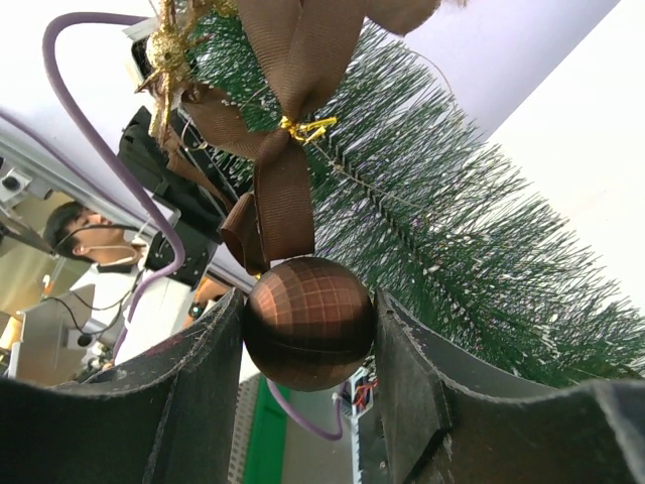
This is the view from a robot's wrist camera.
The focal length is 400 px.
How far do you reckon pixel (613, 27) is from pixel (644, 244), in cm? 33.8
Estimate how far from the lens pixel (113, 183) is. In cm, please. 71.5
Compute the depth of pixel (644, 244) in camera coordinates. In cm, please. 29.5
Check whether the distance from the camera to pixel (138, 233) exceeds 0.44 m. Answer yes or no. Yes.
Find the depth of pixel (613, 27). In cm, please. 47.6
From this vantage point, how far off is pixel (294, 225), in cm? 14.6
